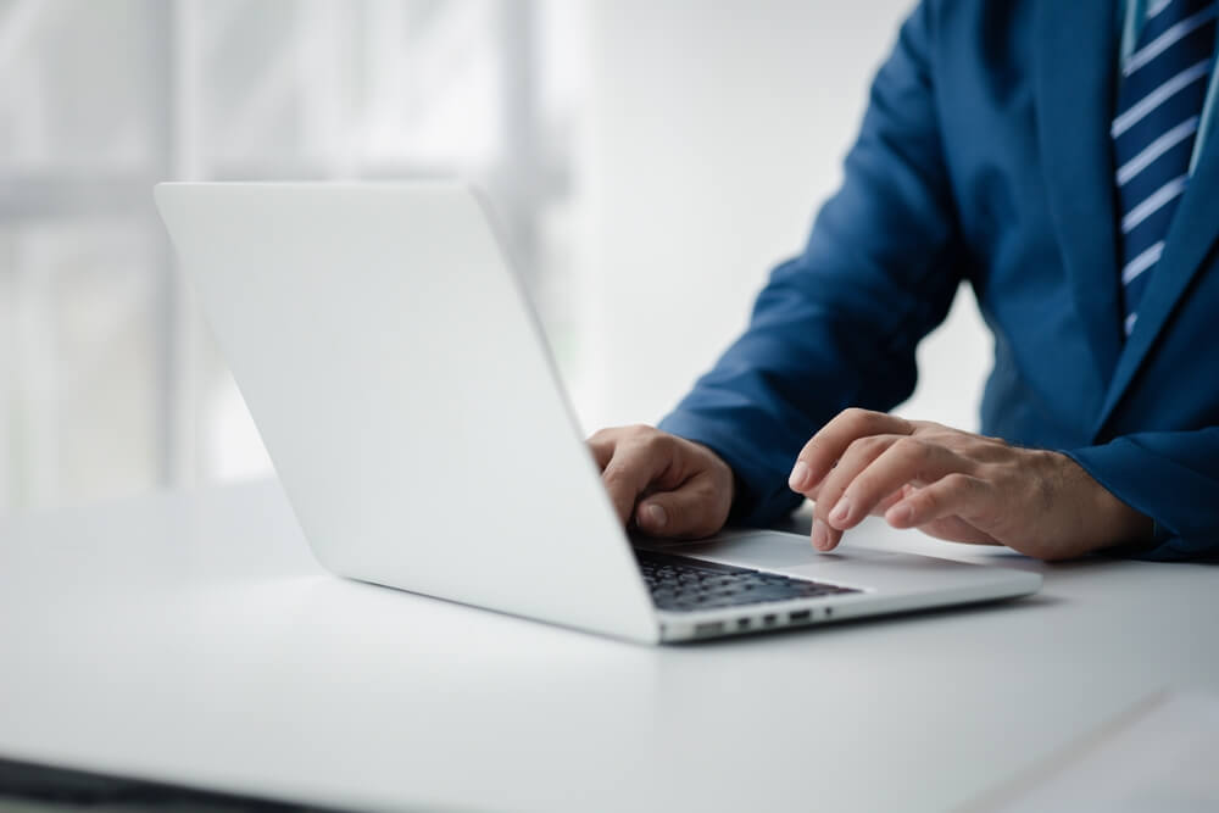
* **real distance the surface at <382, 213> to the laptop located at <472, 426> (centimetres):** 9.8
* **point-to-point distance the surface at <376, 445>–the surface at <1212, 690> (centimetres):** 38.3
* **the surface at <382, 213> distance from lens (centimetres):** 95.4
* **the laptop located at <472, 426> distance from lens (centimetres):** 97.3
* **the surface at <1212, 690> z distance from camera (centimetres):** 92.2
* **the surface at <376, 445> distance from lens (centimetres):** 104.1
